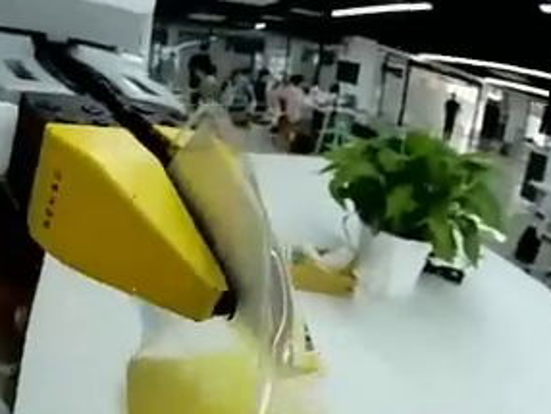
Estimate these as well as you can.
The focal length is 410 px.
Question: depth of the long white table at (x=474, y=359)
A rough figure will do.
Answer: 0.60 m

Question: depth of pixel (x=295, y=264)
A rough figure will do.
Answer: 0.74 m

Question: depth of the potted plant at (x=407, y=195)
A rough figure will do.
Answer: 0.66 m

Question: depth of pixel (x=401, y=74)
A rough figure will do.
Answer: 5.65 m

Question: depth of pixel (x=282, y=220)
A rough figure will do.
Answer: 1.10 m

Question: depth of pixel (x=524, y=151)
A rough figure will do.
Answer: 4.60 m

